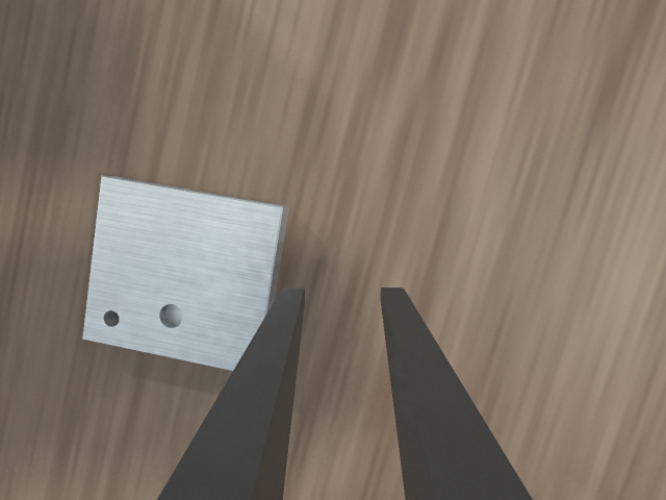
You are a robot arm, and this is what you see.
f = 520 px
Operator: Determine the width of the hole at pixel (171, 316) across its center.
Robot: Roughly 0.8 centimeters.
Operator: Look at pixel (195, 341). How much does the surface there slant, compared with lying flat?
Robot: Roughly 0°.
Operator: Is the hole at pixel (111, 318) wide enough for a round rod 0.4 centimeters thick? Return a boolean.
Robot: True
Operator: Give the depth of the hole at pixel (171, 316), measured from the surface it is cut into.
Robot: Roughly 0.5 centimeters.
